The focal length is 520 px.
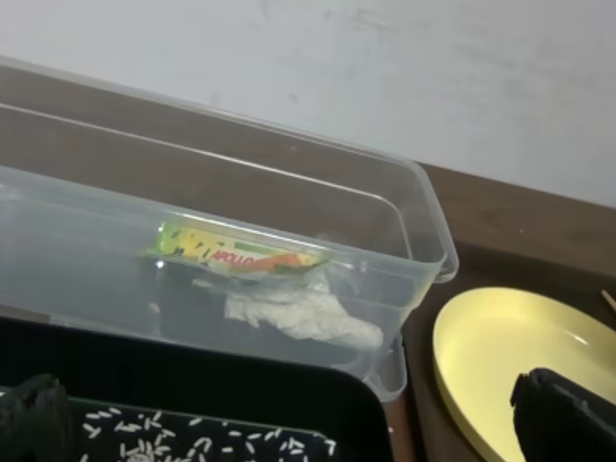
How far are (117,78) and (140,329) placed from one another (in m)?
0.371

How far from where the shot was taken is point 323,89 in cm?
57.5

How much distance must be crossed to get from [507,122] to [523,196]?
91 mm

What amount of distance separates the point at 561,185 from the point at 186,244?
1.789 feet

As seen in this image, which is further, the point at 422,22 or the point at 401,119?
the point at 401,119

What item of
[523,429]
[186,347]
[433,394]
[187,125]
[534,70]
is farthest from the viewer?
[534,70]

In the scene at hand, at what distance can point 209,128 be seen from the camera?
0.352 metres

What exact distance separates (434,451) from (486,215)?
320 millimetres

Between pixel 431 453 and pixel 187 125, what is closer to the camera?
pixel 431 453

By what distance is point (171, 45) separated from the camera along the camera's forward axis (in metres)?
0.544

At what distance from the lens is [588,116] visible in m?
0.598

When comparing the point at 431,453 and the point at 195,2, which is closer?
the point at 431,453

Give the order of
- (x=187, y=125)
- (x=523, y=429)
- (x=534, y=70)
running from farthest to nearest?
1. (x=534, y=70)
2. (x=187, y=125)
3. (x=523, y=429)

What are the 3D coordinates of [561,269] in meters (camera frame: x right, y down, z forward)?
(0.239, 0.037, 0.495)

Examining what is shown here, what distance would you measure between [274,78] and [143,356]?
39.5 centimetres

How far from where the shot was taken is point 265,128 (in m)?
0.352

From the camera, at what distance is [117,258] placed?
26.5cm

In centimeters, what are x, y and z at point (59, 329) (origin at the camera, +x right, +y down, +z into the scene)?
(-11.9, 4.7, 24.1)

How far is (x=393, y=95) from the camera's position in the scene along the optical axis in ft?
1.903

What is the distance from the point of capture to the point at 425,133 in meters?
0.606

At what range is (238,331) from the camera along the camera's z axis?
29.4 centimetres

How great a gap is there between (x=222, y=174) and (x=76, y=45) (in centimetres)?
30.2

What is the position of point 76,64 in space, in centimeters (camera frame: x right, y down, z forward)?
(-25.6, -18.5, 55.2)
